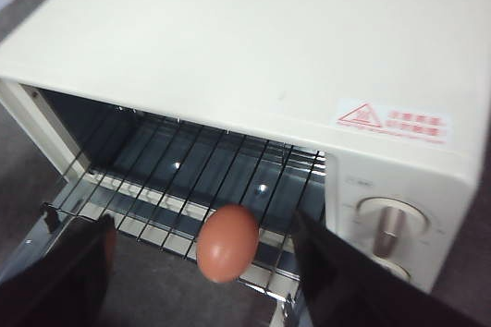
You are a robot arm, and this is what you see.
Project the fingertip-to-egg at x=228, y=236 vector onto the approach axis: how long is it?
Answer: about 6.0 inches
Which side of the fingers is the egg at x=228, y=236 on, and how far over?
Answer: right: 0.7 inches
